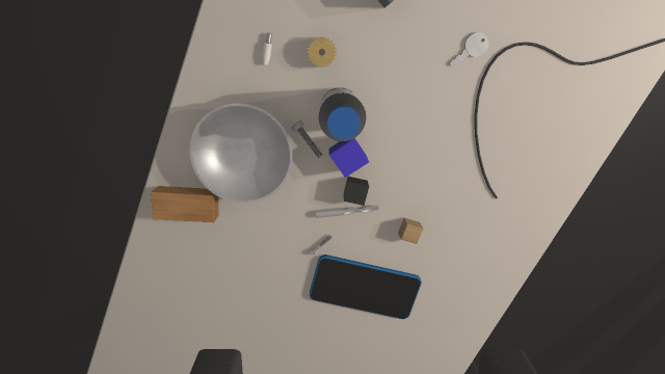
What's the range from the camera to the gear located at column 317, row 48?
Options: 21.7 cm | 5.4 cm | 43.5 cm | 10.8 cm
43.5 cm
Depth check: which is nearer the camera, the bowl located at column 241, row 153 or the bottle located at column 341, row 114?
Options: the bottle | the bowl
the bottle
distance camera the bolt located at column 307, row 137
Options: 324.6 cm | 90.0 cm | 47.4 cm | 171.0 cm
47.4 cm
